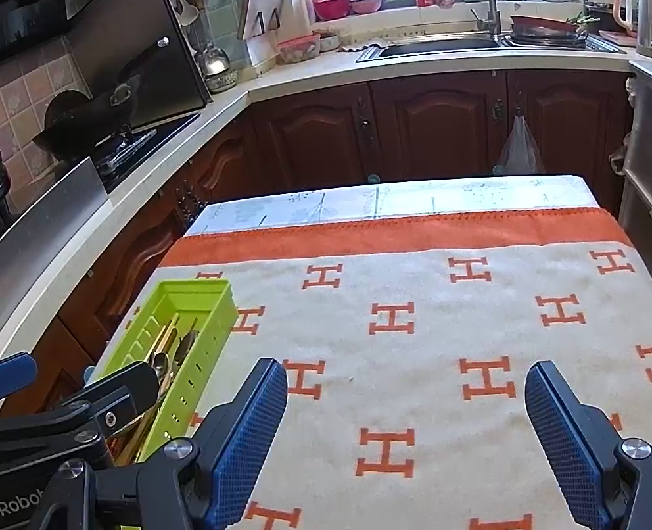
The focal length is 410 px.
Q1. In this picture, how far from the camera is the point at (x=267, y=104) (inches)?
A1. 42.9

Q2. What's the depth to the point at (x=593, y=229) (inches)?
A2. 16.9

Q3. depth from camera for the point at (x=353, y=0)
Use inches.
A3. 52.5

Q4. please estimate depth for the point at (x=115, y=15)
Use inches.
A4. 34.1

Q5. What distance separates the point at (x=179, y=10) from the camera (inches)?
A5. 41.6

